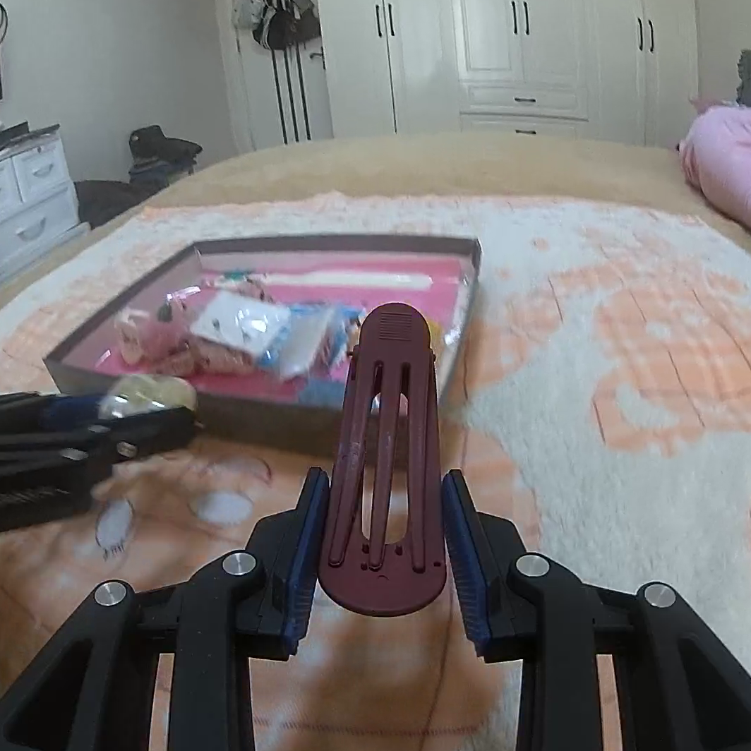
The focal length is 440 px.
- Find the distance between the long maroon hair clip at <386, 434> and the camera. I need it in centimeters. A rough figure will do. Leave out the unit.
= 12
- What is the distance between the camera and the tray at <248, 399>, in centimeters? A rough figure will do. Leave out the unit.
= 21
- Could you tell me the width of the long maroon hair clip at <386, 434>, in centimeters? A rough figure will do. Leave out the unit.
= 3
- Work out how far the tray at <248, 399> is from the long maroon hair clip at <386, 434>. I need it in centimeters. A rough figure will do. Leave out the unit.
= 11
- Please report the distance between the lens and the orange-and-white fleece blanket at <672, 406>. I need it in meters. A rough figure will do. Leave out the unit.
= 0.22
